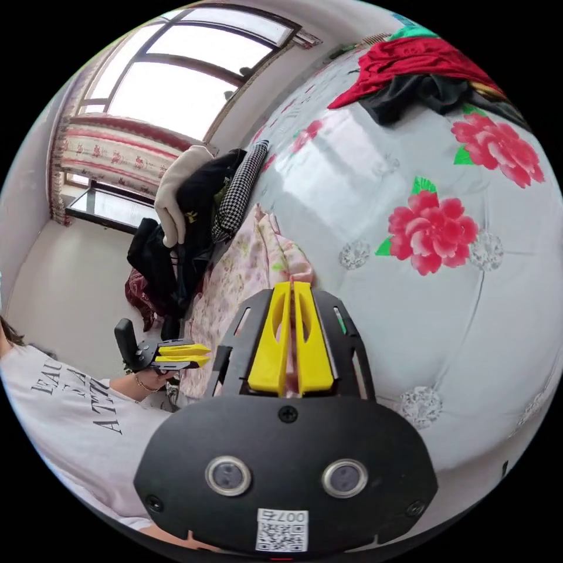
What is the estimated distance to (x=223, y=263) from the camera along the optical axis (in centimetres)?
44.9

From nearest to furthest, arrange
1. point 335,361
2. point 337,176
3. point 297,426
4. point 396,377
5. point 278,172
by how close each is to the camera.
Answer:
1. point 297,426
2. point 335,361
3. point 396,377
4. point 337,176
5. point 278,172

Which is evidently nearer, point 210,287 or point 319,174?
point 319,174

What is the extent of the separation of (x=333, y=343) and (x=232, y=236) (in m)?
0.535

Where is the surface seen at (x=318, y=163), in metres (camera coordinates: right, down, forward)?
(0.065, -0.228, 0.251)

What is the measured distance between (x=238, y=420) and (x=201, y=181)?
58.2 cm

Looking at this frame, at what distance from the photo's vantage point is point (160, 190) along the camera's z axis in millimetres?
391

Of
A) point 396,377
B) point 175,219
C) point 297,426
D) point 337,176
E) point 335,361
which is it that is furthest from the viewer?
point 175,219

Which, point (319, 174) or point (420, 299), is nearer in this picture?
point (420, 299)

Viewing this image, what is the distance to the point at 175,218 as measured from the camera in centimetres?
48.1

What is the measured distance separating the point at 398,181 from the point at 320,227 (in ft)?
0.376

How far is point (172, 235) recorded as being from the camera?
0.544 metres

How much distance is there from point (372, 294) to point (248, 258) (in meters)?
0.267

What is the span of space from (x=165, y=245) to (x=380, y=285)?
0.757m

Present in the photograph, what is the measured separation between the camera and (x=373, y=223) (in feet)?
0.490

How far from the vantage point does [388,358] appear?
0.356ft

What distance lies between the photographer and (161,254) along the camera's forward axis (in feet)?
2.033

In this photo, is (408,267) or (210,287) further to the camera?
(210,287)

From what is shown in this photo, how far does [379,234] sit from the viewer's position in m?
0.142

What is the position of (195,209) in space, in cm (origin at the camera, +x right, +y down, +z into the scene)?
(-31.0, -27.5, 49.4)

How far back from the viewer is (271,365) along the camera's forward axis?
0.066 m

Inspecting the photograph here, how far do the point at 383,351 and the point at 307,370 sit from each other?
8.9 centimetres

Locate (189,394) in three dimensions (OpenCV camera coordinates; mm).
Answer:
(-354, 406, 482)
